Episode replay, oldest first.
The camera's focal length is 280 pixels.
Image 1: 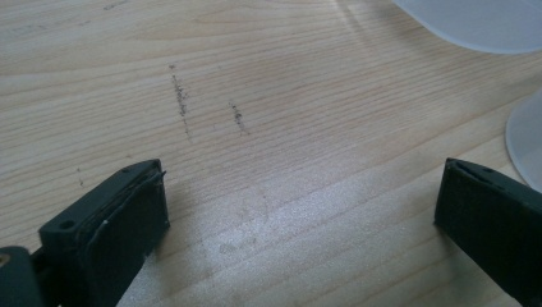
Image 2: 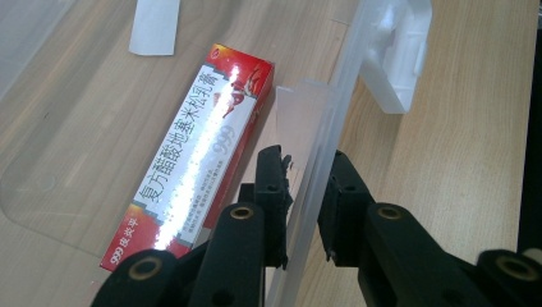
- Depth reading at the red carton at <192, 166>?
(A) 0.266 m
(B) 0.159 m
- B
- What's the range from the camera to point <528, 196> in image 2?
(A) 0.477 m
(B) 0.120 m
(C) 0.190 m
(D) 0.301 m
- C
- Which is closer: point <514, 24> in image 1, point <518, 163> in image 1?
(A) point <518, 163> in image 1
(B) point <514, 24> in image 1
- A
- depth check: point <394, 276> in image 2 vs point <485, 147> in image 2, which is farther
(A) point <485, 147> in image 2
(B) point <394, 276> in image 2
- A
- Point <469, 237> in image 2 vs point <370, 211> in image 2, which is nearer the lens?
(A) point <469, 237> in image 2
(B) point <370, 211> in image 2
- B
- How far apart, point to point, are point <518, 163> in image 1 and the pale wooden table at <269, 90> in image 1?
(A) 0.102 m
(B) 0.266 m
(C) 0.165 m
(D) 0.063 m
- A
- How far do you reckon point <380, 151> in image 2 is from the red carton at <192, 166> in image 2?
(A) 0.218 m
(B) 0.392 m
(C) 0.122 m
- C
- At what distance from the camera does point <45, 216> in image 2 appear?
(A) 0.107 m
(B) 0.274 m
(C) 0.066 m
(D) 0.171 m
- D
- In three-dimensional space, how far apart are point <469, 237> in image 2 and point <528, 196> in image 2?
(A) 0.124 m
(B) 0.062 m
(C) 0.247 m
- B
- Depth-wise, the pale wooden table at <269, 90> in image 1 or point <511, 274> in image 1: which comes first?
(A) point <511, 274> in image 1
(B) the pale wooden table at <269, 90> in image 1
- A
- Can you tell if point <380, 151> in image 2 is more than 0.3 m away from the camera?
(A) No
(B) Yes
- A
